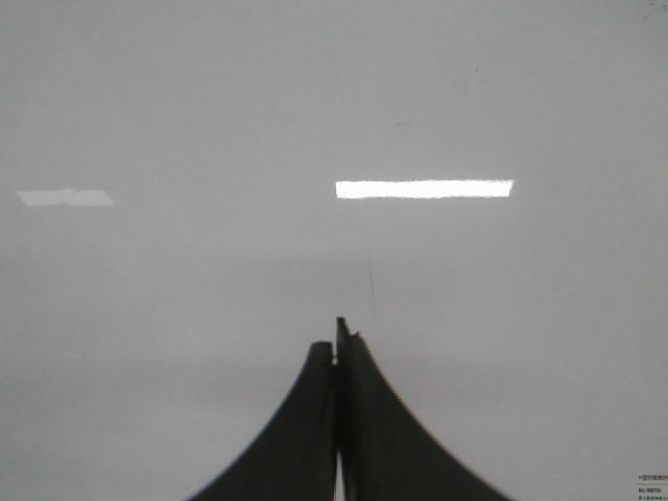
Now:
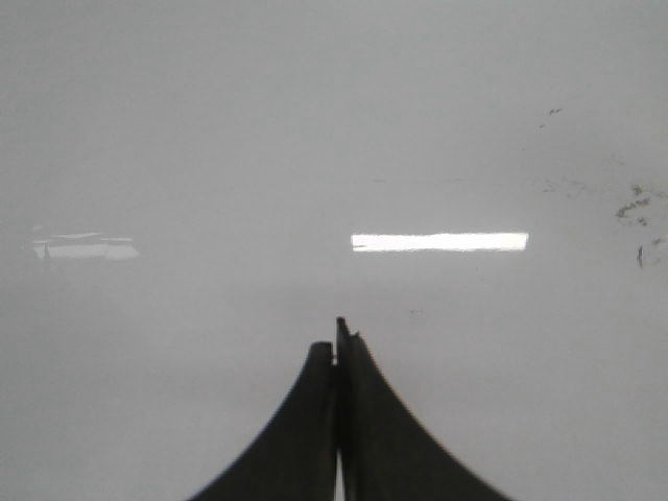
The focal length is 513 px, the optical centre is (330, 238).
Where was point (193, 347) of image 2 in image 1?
[132, 172]
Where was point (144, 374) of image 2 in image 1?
[73, 207]
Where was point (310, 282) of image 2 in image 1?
[272, 90]
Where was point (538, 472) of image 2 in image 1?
[541, 301]
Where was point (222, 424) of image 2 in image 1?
[169, 261]
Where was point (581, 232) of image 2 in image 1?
[602, 18]
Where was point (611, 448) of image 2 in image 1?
[628, 272]
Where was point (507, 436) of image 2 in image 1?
[506, 262]
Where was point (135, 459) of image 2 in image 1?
[66, 306]
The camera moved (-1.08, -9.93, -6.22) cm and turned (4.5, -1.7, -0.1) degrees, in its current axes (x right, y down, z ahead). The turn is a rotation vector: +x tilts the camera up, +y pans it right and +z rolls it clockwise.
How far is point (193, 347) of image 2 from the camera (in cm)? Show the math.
Same point in image 1: (132, 172)
Lens distortion: small
With the camera's turn undone = (132, 172) rotated by (-4.5, 1.7, 0.1) degrees = (151, 213)
Parallax in y = 213 - 347 = -134 px
Pixels from centre = 213 - 238 = -25 px
Depth = (focal length × move down - pixels from centre × move ahead) / parallax = (513 × (-9.93) - (-25) × (-6.22)) / (-134) = (-5094.09 - 155.5) / (-134) = -5249.59 / (-134) = 39.2 cm
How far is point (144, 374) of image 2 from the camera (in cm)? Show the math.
Same point in image 1: (73, 207)
Lens distortion: small
With the camera's turn undone = (73, 207) rotated by (-4.5, 1.7, 0.1) degrees = (92, 247)
Parallax in y = 247 - 374 = -127 px
Pixels from centre = 247 - 238 = 9 px
Depth = (focal length × move down - pixels from centre × move ahead) / parallax = (513 × (-9.93) - 9 × (-6.22)) / (-127) = (-5094.09 - (-55.98)) / (-127) = -5038.11 / (-127) = 39.7 cm
